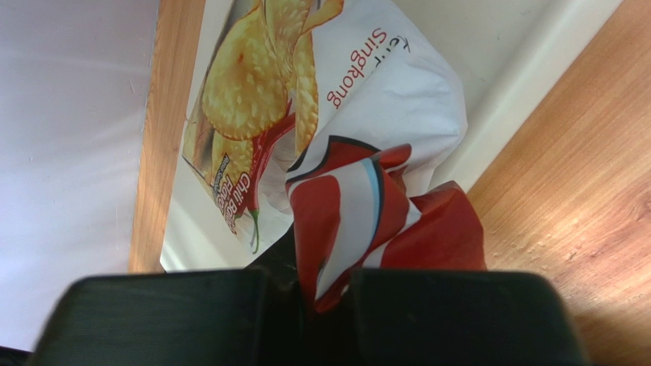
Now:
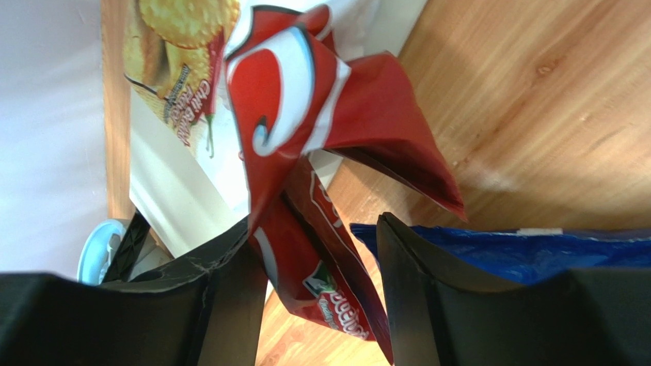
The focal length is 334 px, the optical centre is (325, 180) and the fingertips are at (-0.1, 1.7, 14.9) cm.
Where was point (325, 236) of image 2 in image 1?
out of view
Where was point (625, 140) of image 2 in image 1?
out of view
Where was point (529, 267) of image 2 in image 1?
out of view
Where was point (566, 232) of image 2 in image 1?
out of view
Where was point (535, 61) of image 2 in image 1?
[642, 196]
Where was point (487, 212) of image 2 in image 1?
[582, 338]
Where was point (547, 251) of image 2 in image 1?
out of view
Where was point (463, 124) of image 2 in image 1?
[554, 243]
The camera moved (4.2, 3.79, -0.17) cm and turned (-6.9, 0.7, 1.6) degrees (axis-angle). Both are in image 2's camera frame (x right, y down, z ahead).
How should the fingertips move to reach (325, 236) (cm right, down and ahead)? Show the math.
Match in image 1: out of view, so can't triangulate
Estimated depth ~ 12.5 cm
Right of the camera = (x - centre x) * depth / focal length = (325 - 325) * 12.5 / 334 = 0.0 cm
Down from the camera = (y - centre y) * depth / focal length = (236 - 180) * 12.5 / 334 = 2.1 cm
From the fingertips = (right, down, depth) - fingertips = (0.0, 2.1, 12.5) - (-0.1, 1.7, 14.9) = (0.1, 0.4, -2.4) cm
Between the fingers? maybe
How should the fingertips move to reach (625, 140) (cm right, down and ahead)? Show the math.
Match in image 1: out of view, so can't triangulate
Estimated depth ~ 13.3 cm
Right of the camera ~ 12.1 cm
Down from the camera ~ -1.6 cm
From the fingertips = (right, down, depth) - fingertips = (12.1, -1.6, 13.3) - (-0.1, 1.7, 14.9) = (12.2, -3.3, -1.6) cm
Between the fingers? no
